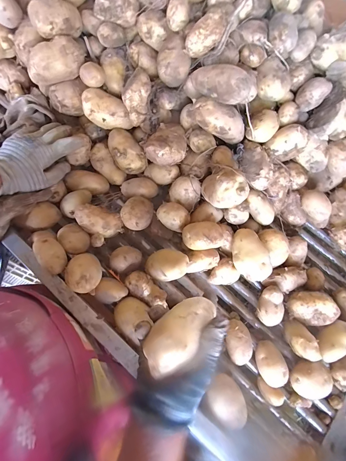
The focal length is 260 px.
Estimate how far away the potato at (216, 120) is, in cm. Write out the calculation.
Edge pixels: (194, 103), (244, 133)
Actual size ≈ 10.3 cm
Apparent size = √((244 − 194)² + (133 − 103)²) = 58 px
Depth = focal length × actual size ÷ apparent size = 260 × 10.3 ÷ 58 = 46.2 cm
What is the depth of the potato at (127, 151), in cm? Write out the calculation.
Edge pixels: (114, 128), (137, 174)
Actual size ≈ 10.0 cm
Apparent size = √((137 − 114)² + (174 − 128)²) = 51 px
Depth = focal length × actual size ÷ apparent size = 260 × 10.0 ÷ 51 = 51.0 cm
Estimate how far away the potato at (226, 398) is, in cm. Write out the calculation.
Edge pixels: (214, 376), (240, 429)
Actual size ≈ 9.1 cm
Apparent size = √((240 − 214)² + (429 − 376)²) = 59 px
Depth = focal length × actual size ÷ apparent size = 260 × 9.1 ÷ 59 = 40.1 cm
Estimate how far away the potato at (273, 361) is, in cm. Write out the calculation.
Edge pixels: (259, 341), (282, 387)
Actual size ≈ 8.6 cm
Apparent size = √((282 − 259)² + (387 − 341)²) = 51 px
Depth = focal length × actual size ÷ apparent size = 260 × 8.6 ÷ 51 = 43.8 cm
